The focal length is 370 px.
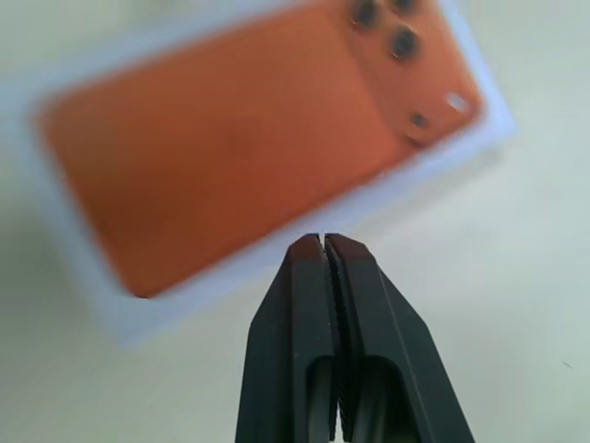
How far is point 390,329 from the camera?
0.063 m

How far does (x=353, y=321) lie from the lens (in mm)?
65

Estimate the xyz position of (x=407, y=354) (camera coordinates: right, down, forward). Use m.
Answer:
(0.020, 0.022, 0.061)

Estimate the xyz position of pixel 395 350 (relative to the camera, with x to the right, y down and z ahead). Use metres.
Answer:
(0.017, 0.022, 0.060)

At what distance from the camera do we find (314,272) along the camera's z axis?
2.93 inches

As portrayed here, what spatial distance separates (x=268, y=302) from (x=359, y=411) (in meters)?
0.025

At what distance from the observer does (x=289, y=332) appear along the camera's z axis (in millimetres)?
63

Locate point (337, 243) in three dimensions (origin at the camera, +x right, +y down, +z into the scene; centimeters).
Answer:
(1.1, 0.5, 8.6)

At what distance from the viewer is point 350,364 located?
6.1cm

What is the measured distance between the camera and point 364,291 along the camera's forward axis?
69mm

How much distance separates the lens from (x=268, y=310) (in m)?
0.070

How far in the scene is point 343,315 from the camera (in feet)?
0.223

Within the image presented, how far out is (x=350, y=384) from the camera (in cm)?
6.3
